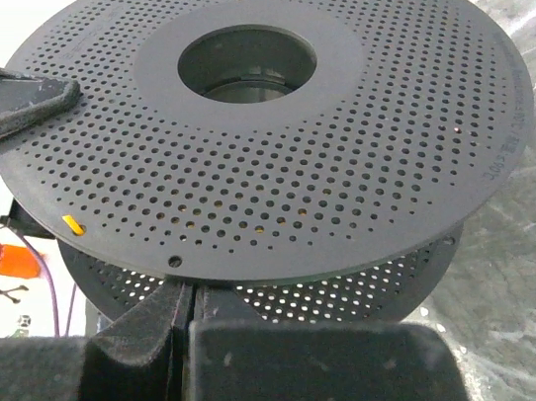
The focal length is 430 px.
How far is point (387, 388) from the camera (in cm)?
3.1
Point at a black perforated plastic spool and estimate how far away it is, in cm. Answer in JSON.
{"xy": [289, 190], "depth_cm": 12.2}
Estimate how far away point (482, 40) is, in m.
0.152
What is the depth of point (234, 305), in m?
0.095
